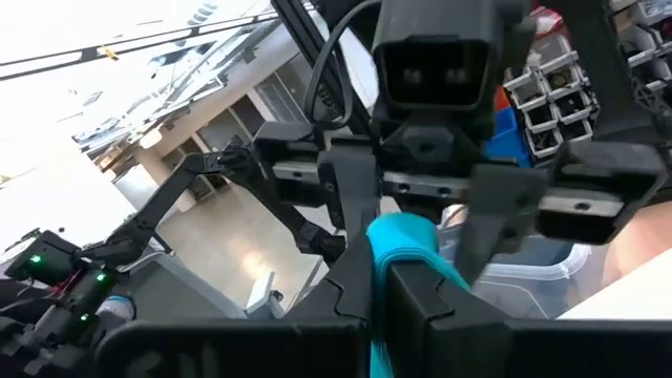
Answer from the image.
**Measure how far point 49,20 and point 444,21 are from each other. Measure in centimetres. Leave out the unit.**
420.4

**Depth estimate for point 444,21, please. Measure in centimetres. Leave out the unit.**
13.0

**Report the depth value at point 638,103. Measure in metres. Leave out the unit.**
0.466

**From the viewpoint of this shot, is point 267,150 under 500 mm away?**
Yes

